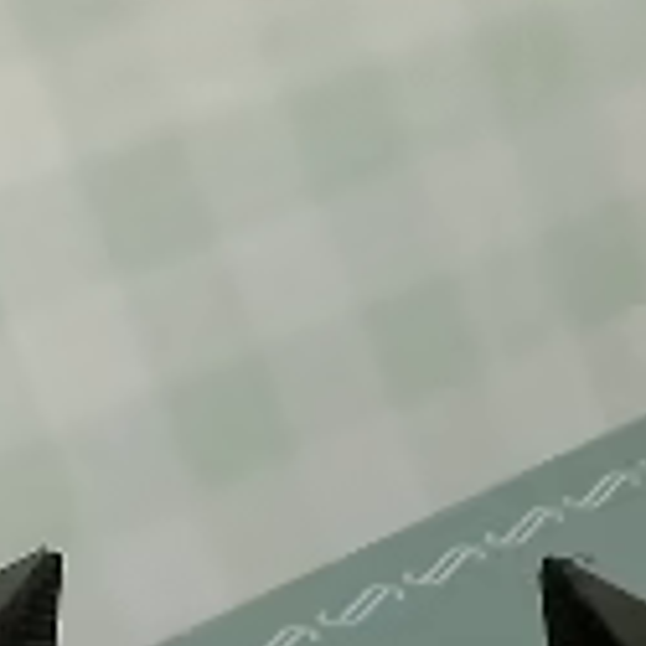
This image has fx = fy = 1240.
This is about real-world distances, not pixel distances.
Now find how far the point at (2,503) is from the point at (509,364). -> approximately 18.7 cm
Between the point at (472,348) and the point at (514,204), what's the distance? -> approximately 5.6 cm
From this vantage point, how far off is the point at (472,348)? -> approximately 45.3 cm
